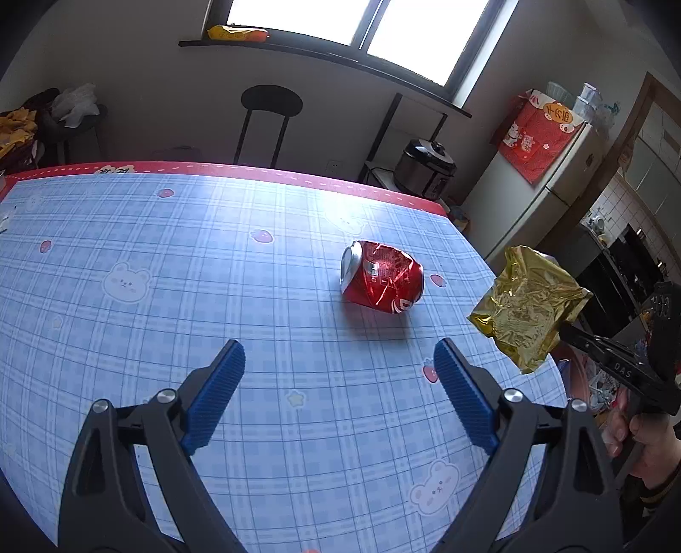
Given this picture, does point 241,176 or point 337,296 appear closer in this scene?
point 337,296

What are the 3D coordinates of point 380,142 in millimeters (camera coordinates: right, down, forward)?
(216, -712, 1298)

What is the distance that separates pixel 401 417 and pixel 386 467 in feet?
0.185

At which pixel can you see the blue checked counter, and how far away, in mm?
(170, 277), 249 mm

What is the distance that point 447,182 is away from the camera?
1129 millimetres

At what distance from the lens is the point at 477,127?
1.331 meters

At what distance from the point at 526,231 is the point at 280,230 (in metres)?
1.600

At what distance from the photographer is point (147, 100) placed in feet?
2.256

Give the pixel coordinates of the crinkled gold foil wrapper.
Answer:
(528, 304)

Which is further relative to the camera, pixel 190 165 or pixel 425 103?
pixel 425 103

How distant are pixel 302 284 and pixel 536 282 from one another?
265 mm

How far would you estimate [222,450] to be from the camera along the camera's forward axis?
0.166 metres

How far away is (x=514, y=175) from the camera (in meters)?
1.263

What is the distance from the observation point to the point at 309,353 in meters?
0.253

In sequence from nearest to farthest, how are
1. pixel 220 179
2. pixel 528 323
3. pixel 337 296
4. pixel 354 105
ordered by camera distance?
pixel 528 323 → pixel 337 296 → pixel 220 179 → pixel 354 105

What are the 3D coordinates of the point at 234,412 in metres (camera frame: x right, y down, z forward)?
(-0.093, 0.121, 0.192)

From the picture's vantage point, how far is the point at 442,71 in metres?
1.143

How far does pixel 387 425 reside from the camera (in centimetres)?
22.6

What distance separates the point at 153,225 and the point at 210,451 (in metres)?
0.283

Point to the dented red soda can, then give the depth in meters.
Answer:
[381,283], 0.296 meters
